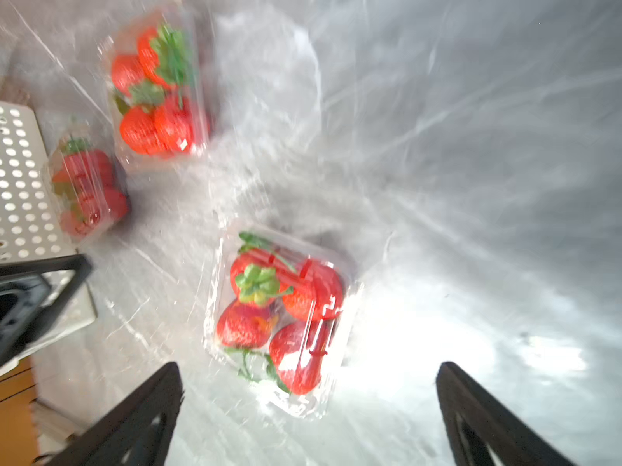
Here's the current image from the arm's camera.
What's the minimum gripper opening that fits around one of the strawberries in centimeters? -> 4.1cm
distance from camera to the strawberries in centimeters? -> 17.9cm
